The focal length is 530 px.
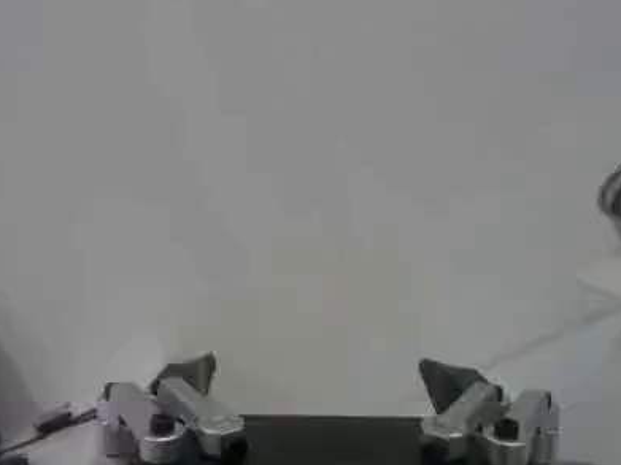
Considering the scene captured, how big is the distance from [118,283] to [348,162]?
0.360 m

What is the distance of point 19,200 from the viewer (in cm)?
71.3

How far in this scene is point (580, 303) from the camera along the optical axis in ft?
2.229

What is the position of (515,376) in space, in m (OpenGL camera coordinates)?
(0.253, -0.179, -0.653)

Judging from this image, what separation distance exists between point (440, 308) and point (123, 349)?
0.450 meters

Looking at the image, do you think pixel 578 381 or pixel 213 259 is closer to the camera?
pixel 578 381

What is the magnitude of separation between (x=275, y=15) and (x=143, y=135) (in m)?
0.227

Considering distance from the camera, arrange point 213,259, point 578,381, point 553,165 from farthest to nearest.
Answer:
point 213,259, point 553,165, point 578,381

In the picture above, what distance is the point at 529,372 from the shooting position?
2.116 ft

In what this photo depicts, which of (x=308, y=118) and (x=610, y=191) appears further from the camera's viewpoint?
(x=308, y=118)

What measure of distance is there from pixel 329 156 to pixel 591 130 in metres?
0.314

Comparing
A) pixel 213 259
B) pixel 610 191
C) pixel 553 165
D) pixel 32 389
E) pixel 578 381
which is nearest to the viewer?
pixel 610 191

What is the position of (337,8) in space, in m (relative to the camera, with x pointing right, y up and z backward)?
(0.032, 0.267, -0.628)

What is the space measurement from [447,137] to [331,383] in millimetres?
363

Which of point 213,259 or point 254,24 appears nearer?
point 254,24

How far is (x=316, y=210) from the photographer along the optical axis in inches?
26.78

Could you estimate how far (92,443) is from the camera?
539mm

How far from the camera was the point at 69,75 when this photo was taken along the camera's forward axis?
67.2cm

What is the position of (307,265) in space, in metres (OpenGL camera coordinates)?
(-0.005, -0.044, -0.696)

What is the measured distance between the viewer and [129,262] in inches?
28.22

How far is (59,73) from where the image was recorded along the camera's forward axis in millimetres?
672

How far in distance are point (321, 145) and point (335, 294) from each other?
197 millimetres

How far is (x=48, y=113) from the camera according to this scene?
0.684 meters
